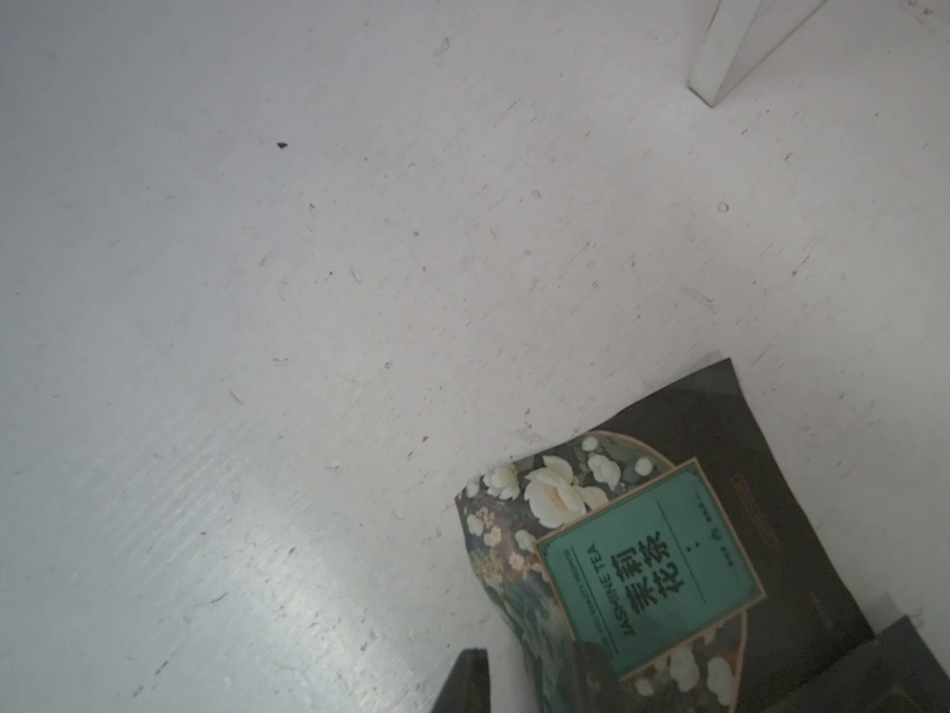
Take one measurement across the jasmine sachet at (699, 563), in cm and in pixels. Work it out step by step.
Physical span ≈ 8.4 cm
Opposite edges: (522, 648), (804, 514)
Apparent span = √((804 − 522)² + (648 − 514)²) = 312 px
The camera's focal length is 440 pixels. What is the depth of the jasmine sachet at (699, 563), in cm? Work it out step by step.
Distance from the camera = focal length × physical span ÷ apparent span = 440 × 8.4 ÷ 312 = 11.8 cm
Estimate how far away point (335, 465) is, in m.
0.12
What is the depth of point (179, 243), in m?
0.14
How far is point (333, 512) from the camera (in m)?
0.12
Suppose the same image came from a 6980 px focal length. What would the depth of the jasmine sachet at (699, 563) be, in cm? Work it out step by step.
Distance from the camera = focal length × physical span ÷ apparent span = 6980 × 8.4 ÷ 312 = 187.9 cm
